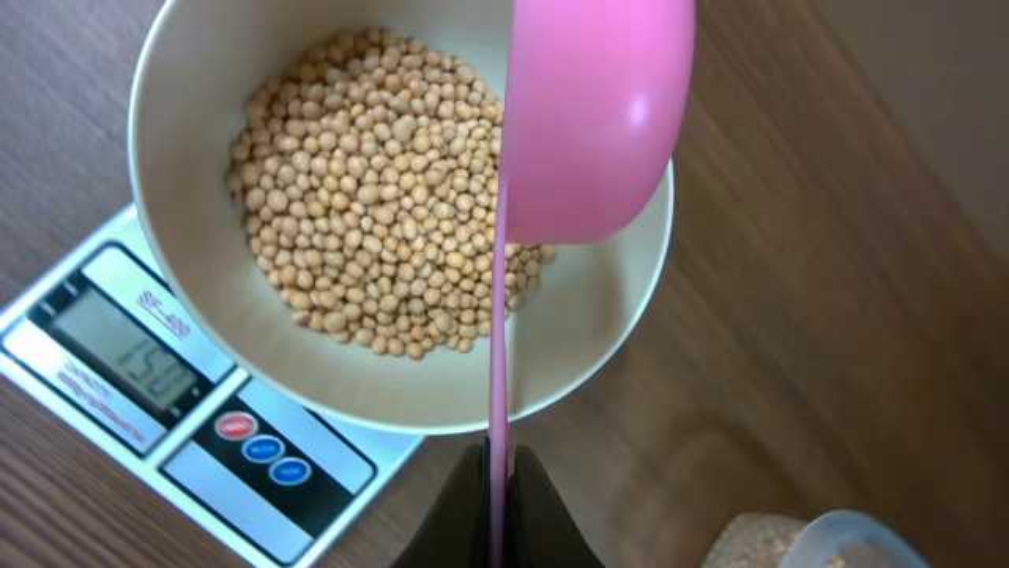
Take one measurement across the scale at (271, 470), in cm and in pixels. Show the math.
Actual span ≈ 15.2 cm
Edges: (47, 273), (354, 518)
Span in the image = √((354 − 47)² + (518 − 273)²) = 393 px
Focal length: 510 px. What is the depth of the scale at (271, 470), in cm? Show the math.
Distance = focal length × actual span ÷ span in the image = 510 × 15.2 ÷ 393 = 19.7 cm
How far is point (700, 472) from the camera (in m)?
0.301
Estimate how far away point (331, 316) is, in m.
0.189
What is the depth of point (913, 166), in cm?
39.4
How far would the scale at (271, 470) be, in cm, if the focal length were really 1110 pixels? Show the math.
Distance = focal length × actual span ÷ span in the image = 1110 × 15.2 ÷ 393 = 42.9 cm
